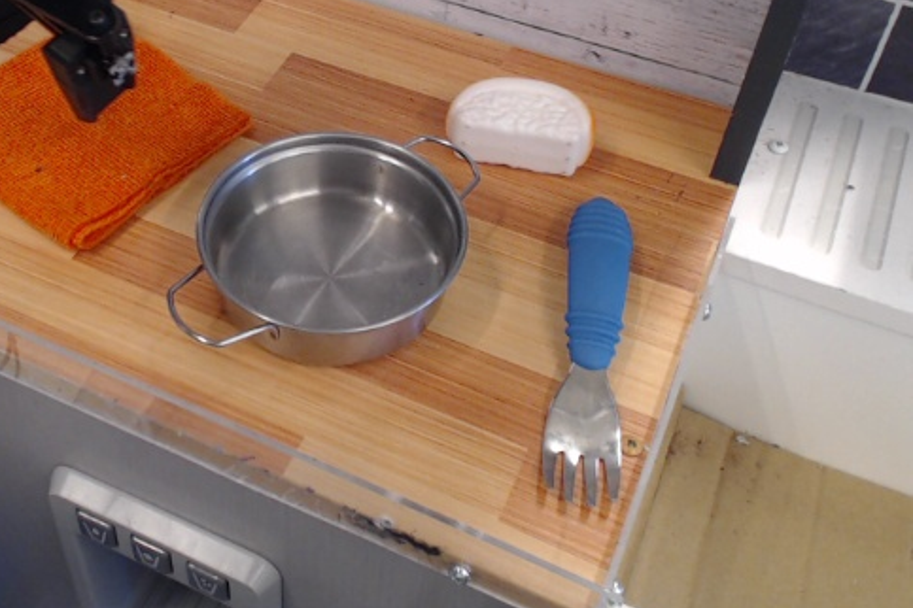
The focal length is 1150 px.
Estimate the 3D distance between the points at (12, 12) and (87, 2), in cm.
8.5
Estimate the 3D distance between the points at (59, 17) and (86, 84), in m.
0.030
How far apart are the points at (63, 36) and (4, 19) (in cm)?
6.6
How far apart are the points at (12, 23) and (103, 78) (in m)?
0.072
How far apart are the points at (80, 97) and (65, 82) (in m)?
0.007
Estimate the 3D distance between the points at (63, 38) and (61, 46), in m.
0.003
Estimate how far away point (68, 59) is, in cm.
38.6
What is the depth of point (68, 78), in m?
0.397
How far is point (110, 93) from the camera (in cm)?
43.0
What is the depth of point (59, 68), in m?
0.397
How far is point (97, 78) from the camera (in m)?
0.401
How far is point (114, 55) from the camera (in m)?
0.387
